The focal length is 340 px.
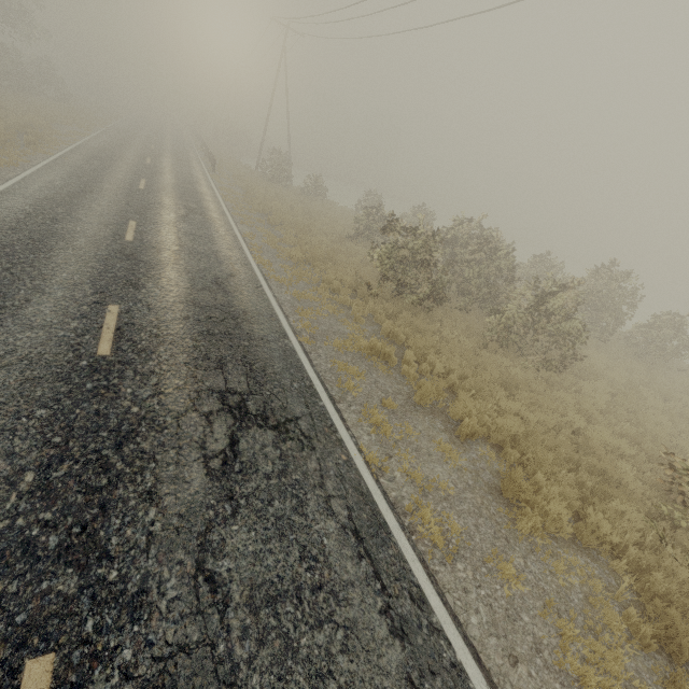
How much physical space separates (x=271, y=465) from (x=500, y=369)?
7640mm

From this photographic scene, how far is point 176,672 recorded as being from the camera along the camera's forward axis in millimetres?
2803

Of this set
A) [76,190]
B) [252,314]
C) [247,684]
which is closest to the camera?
[247,684]

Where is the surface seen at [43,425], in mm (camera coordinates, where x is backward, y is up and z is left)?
(-4285, -1011, 3743)

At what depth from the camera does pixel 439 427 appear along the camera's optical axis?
7.22 m

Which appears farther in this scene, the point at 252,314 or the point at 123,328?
the point at 252,314

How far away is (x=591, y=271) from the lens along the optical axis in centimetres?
1634

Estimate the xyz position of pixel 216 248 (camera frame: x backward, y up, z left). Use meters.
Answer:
(-11.84, 3.31, 4.39)

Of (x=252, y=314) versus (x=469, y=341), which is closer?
(x=252, y=314)

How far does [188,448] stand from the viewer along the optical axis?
4.64 meters

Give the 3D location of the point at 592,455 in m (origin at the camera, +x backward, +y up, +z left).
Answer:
(-8.12, -2.63, -5.85)

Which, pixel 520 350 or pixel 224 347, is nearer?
pixel 224 347

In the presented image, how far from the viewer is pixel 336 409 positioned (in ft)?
21.3

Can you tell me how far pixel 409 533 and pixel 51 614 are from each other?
389 cm

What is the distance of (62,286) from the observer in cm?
700

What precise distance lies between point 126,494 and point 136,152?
1038 inches

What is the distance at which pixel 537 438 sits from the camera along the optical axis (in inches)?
286

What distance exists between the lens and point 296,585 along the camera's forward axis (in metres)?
3.65

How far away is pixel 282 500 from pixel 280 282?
26.6ft

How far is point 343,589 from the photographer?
3770 mm

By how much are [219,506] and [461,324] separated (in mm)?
10233

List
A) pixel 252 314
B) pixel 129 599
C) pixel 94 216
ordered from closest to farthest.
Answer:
pixel 129 599
pixel 252 314
pixel 94 216

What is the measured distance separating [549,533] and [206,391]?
6.10 metres
